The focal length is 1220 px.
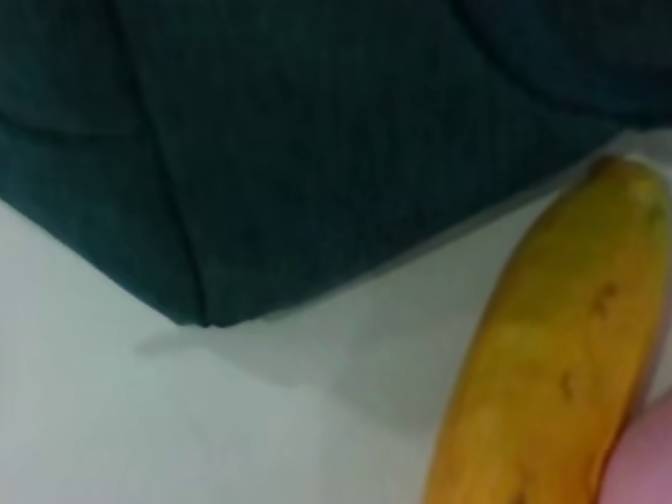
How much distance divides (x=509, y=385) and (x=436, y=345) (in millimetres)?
31

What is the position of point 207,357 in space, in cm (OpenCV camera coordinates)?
(-2.9, 2.4, 27.7)

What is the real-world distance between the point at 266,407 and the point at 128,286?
1.65 inches

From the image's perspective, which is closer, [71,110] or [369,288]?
[71,110]

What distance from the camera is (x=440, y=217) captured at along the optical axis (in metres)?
0.259

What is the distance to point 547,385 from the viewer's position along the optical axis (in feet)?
0.789

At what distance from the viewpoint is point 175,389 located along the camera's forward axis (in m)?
0.276

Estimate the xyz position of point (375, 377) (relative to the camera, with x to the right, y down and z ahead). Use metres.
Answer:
(0.009, 0.028, 0.271)

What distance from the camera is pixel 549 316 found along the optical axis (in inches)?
9.73

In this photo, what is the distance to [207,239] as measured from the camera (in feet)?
0.793

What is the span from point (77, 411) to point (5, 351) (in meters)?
0.023

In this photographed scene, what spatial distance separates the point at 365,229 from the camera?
0.833 feet

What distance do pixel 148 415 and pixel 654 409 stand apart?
4.32 inches

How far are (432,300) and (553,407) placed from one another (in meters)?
0.045

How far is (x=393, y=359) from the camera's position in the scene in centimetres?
27.1

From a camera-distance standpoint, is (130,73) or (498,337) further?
(498,337)

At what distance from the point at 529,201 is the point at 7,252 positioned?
12.3 cm

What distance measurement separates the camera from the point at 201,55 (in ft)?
0.654

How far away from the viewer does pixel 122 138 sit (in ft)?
0.707

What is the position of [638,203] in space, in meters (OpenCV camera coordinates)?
(0.063, -0.010, 0.258)

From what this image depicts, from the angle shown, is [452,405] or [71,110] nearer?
[71,110]
